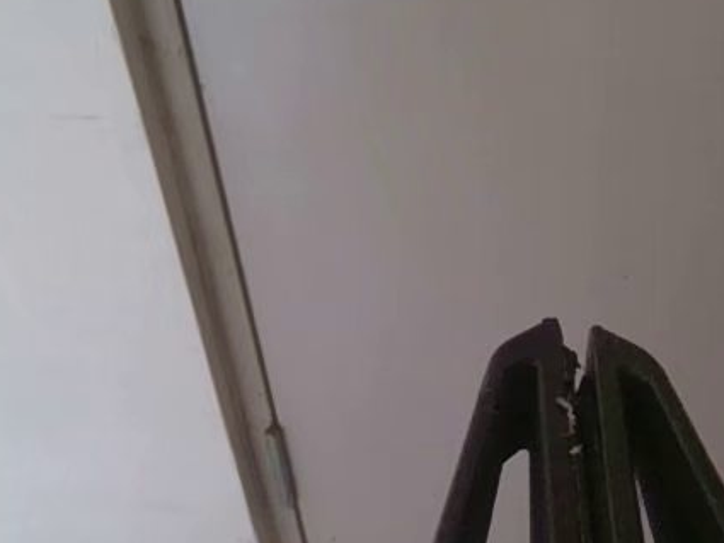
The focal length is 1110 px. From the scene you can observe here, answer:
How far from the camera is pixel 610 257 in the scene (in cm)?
83.6

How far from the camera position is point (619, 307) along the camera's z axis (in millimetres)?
854

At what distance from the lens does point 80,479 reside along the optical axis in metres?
1.039

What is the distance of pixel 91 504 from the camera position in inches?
41.69

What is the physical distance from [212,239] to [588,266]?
0.940 feet

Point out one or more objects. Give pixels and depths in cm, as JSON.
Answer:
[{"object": "white panel", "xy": [574, 126], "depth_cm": 77.5}]

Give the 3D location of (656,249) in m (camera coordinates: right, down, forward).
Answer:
(0.221, -0.017, 0.823)

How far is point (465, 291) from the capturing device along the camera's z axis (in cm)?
87.5

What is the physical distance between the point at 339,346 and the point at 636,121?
30.9 centimetres

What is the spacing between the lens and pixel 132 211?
84.3 centimetres

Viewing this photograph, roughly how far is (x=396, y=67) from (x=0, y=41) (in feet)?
0.832

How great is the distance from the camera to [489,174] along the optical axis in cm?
80.9

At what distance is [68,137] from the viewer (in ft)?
2.660

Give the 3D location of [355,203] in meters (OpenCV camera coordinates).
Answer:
(0.000, -0.049, 0.843)
